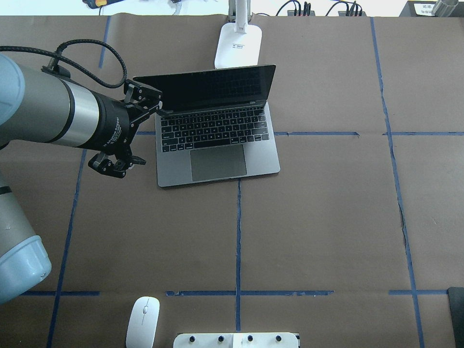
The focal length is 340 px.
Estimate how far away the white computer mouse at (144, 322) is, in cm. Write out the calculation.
Endpoints: (130, 320), (157, 325)
True size: about 5.8 cm
Size in the image = sqrt((157 - 130)^2 + (325 - 320)^2) = 27 px
Distance from the camera = focal length * true size / size in the image = 340 * 5.8 / 27 = 73.0 cm
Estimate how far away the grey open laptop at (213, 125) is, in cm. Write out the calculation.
Endpoints: (154, 131), (272, 119)
True size: about 31.2 cm
Size in the image = sqrt((272 - 154)^2 + (131 - 119)^2) = 119 px
Distance from the camera = focal length * true size / size in the image = 340 * 31.2 / 119 = 89.1 cm
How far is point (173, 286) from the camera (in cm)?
76.2
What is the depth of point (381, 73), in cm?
97.3
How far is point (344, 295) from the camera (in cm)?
75.8
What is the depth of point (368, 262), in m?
0.79
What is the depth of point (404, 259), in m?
0.79
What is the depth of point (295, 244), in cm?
79.6
